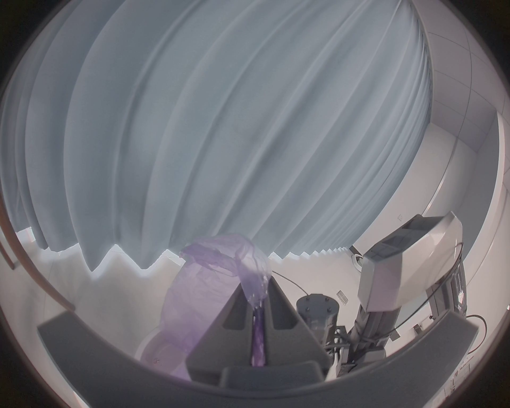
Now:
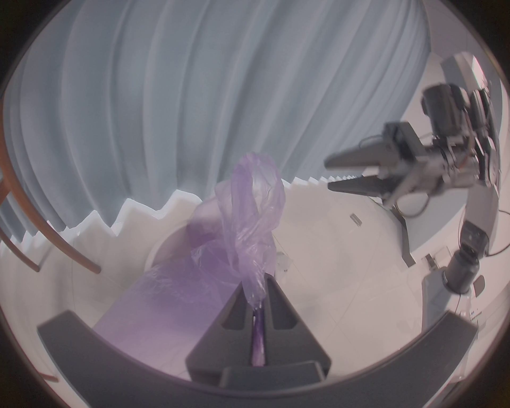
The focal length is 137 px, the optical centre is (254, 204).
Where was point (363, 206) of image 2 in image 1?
[351, 281]
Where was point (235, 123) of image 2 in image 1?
[240, 204]
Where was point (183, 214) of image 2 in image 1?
[169, 279]
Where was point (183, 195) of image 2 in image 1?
[173, 256]
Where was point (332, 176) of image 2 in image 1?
[324, 249]
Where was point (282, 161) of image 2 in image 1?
[278, 241]
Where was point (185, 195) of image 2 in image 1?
[174, 257]
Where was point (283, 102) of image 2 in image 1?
[291, 188]
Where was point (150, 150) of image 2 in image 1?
[149, 219]
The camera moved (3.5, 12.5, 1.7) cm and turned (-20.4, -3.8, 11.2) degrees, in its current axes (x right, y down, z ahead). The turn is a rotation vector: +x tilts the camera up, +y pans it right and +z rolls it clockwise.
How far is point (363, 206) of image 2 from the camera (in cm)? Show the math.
In image 1: (351, 281)
Lens distortion: too large to triangulate
Depth by eye ≈ 113.8 cm
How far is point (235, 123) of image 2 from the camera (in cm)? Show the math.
In image 1: (240, 204)
Lens distortion: too large to triangulate
Depth by eye ≈ 43.6 cm
